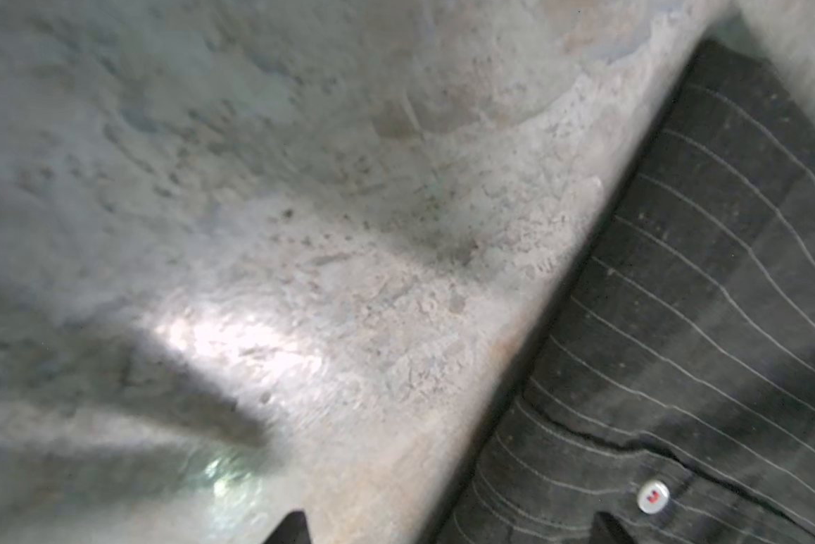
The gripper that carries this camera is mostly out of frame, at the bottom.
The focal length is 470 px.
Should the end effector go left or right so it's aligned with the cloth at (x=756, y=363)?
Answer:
right
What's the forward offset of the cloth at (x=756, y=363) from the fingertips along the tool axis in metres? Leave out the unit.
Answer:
0.068
